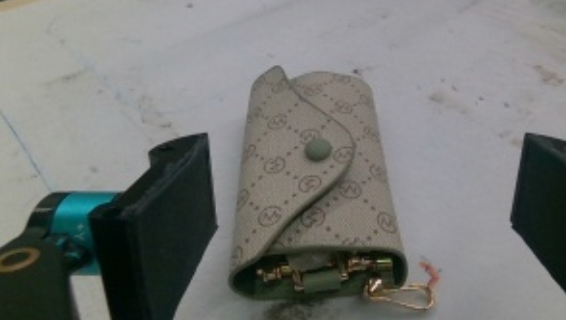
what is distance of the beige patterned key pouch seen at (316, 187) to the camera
0.150 m
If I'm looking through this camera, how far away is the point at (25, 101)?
0.256 m
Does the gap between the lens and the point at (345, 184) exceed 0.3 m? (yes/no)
no
